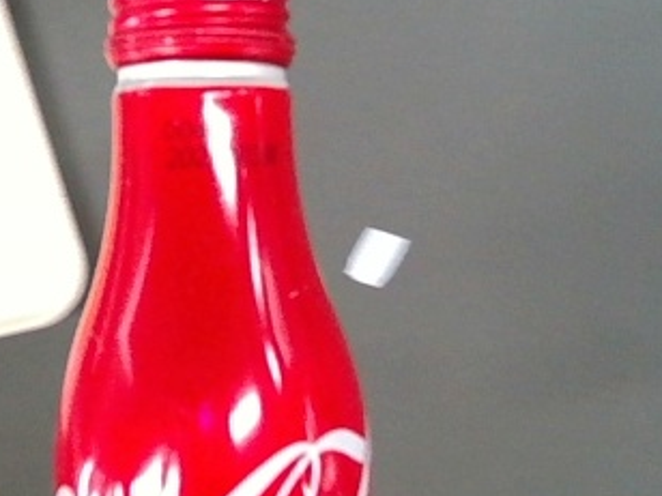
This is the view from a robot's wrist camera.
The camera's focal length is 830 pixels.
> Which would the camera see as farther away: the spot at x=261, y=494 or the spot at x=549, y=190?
That's the spot at x=549, y=190.
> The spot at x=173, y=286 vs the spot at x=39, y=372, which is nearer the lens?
The spot at x=173, y=286 is closest.
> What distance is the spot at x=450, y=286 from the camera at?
Roughly 17.3 inches.
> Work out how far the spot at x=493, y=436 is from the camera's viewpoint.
Approximately 18.5 inches.
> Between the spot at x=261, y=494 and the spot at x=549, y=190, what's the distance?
Close to 13.7 inches.
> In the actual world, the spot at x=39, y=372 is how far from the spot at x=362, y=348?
I'd say 6.8 inches.
